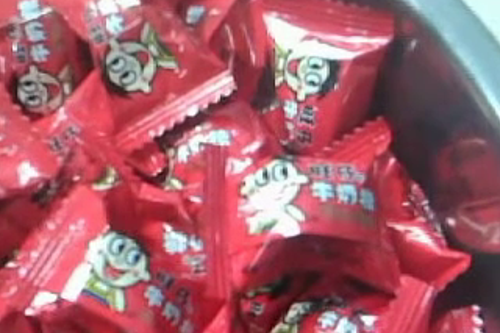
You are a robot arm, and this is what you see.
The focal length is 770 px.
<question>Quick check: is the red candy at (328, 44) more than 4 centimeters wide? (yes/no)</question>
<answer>No.</answer>
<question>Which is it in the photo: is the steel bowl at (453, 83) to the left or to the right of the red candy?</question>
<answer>Right.</answer>
